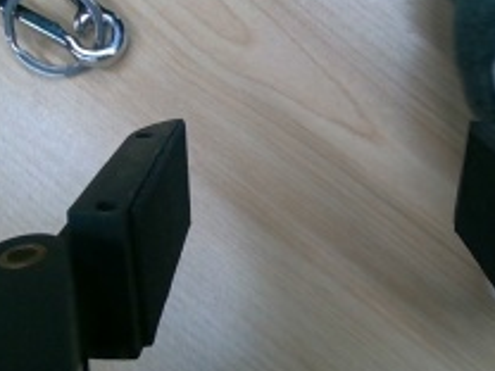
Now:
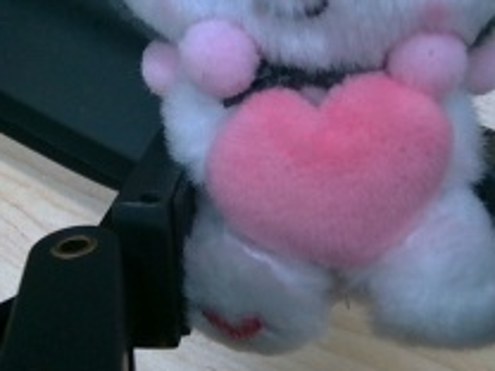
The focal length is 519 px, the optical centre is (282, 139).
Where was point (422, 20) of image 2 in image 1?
moved
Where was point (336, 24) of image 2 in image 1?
moved
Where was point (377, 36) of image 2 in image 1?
moved
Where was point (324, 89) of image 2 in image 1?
moved
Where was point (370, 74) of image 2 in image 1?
moved
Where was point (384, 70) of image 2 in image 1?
moved
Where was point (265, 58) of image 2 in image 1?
moved
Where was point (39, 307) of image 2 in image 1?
on the gripper
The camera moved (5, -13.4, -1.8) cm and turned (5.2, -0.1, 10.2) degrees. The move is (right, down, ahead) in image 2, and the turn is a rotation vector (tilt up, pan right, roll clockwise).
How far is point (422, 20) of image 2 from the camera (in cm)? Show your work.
In image 1: it moved, so can't triangulate
Depth ≈ 6.4 cm
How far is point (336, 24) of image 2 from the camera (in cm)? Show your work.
In image 1: it moved, so can't triangulate
Depth ≈ 6.4 cm
